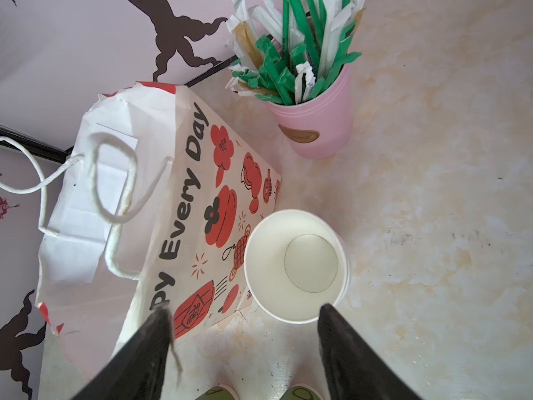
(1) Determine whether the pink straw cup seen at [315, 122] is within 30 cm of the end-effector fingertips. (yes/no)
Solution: Yes
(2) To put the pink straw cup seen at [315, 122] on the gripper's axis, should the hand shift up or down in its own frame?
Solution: Up
